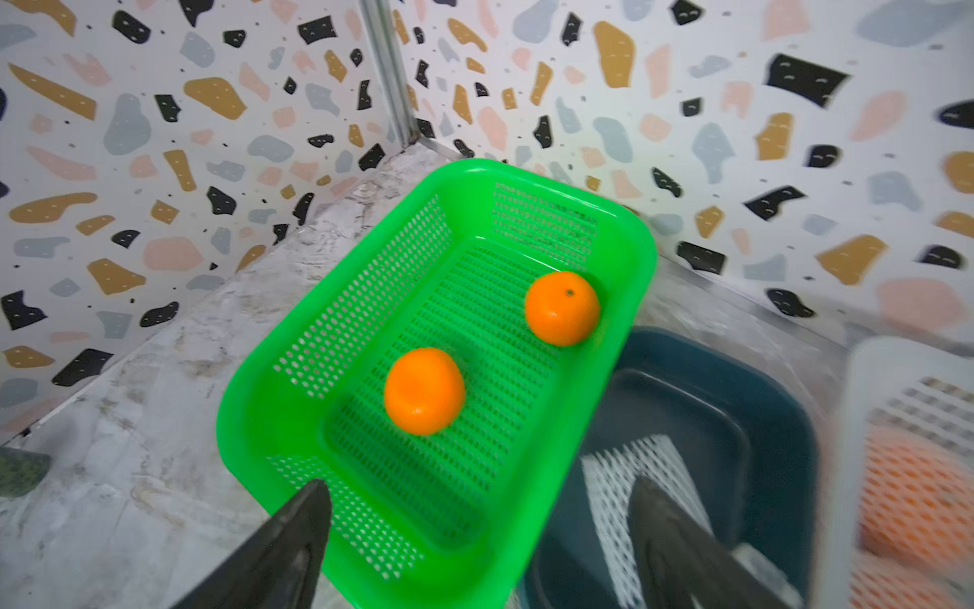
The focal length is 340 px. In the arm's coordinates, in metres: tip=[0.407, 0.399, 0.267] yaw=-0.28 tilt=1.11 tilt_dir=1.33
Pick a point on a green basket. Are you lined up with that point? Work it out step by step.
Green basket: pixel (444, 502)
Spot straight below the gripper: (501, 543)
Offset right in the image: about -0.053 m
Offset up in the image: about 0.035 m
Image right, in the arm's axes = (cos(yaw), sin(yaw)) = (cos(-0.28), sin(-0.28)) = (0.961, -0.276)
Image up, in the arm's axes = (-sin(yaw), cos(yaw)) = (0.276, 0.961)
Move = offset right * image right + offset up * image up = -0.053 * (0.961, -0.276) + 0.035 * (0.276, 0.961) = (-0.041, 0.048) m
Goal = tip + move = (0.407, 0.399) + (-0.041, 0.048) = (0.366, 0.447) m
Length of the move = sqrt((-0.041)^2 + 0.048^2) = 0.063 m
Lined up (within 0.02 m)? 0.063 >= 0.02, so no
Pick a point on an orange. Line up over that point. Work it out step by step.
Orange: pixel (424, 381)
Spot straight below the gripper: (501, 543)
Offset right in the image: about -0.065 m
Offset up in the image: about 0.113 m
Image right, in the arm's axes = (cos(yaw), sin(yaw)) = (cos(-0.28), sin(-0.28)) = (0.961, -0.276)
Image up, in the arm's axes = (-sin(yaw), cos(yaw)) = (0.276, 0.961)
Move = offset right * image right + offset up * image up = -0.065 * (0.961, -0.276) + 0.113 * (0.276, 0.961) = (-0.031, 0.127) m
Goal = tip + move = (0.407, 0.399) + (-0.031, 0.127) = (0.376, 0.526) m
Length of the move = sqrt((-0.031)^2 + 0.127^2) = 0.131 m
Lined up already (within 0.02 m)? 0.131 >= 0.02, so no
